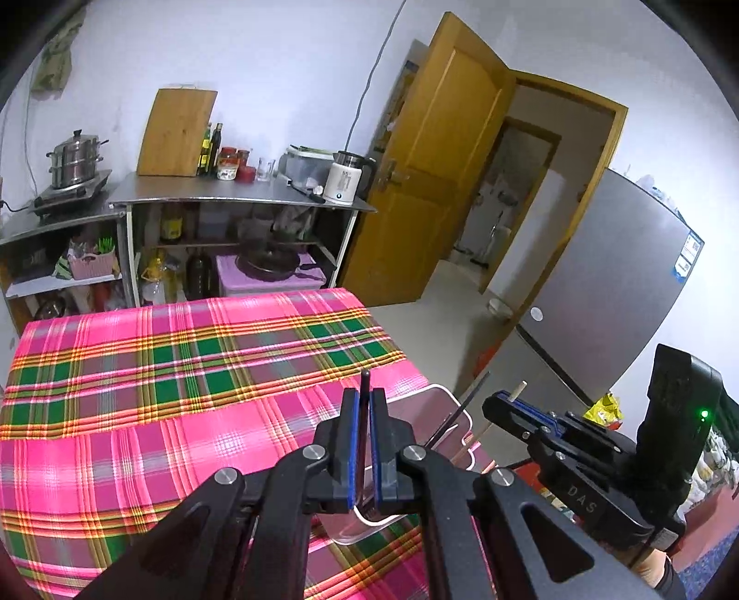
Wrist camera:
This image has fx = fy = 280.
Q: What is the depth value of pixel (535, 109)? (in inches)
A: I'd estimate 77.4 inches.
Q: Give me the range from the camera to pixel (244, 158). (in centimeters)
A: Its depth is about 116.0 centimeters.
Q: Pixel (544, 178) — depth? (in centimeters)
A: The camera is 215.7 centimeters from pixel (544, 178).
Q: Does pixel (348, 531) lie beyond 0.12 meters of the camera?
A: Yep
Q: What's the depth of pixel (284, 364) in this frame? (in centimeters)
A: Its depth is about 43.1 centimeters.
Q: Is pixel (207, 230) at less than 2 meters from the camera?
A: Yep
